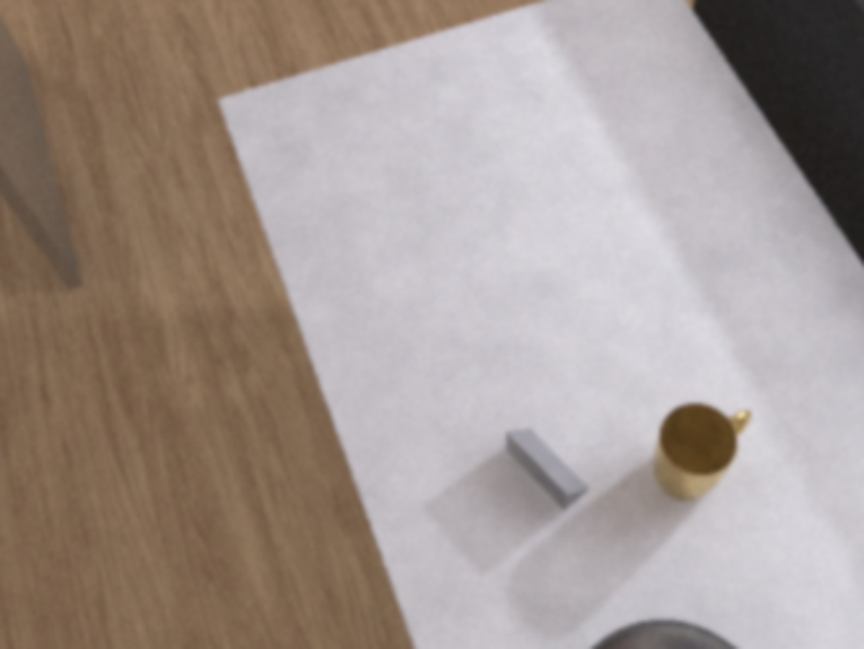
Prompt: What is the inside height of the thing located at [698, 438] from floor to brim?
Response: 3.5 inches

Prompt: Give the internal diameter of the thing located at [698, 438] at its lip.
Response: 2.9 inches

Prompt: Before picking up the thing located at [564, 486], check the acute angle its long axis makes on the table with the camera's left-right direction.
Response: 50°

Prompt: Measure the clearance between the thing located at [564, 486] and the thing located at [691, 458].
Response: 2.7 inches

